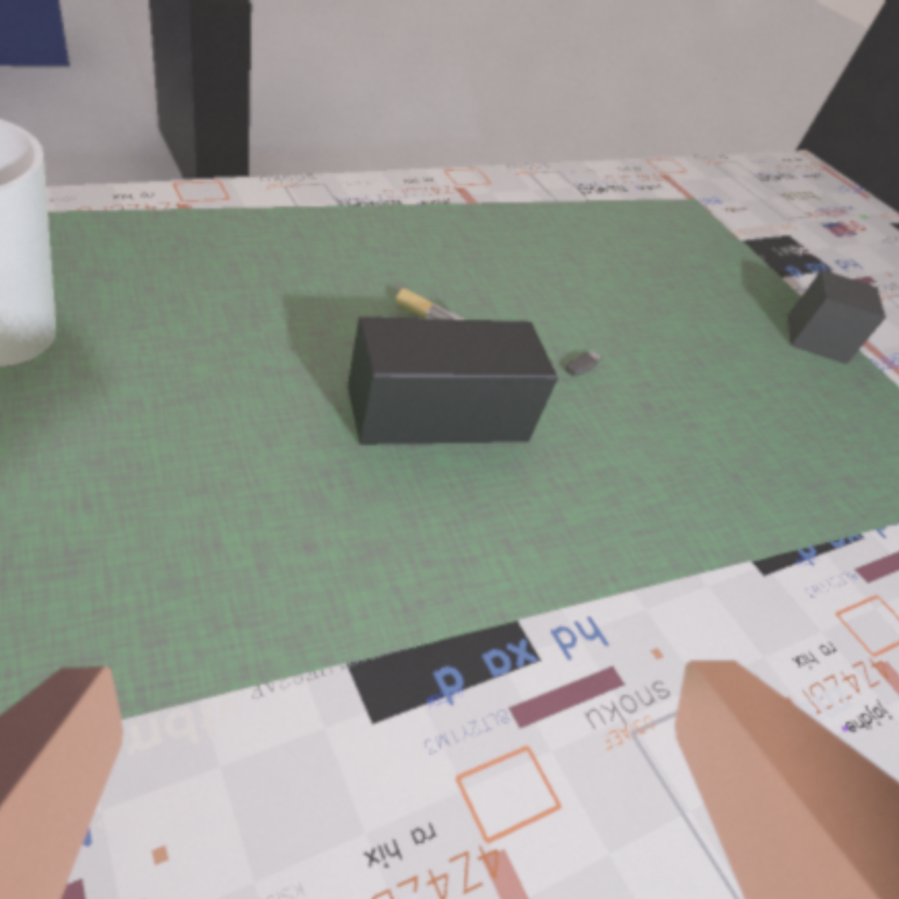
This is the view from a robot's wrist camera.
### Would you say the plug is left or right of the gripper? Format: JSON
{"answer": "right"}

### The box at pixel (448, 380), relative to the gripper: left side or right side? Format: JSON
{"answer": "right"}

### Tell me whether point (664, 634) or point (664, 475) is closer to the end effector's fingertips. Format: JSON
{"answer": "point (664, 634)"}

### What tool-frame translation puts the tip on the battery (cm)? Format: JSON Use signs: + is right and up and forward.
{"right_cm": 1.8, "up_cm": 0.3, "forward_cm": 34.6}

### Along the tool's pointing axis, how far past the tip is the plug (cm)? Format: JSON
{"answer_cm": 32.9}

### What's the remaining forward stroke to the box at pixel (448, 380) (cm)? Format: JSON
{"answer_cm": 23.7}

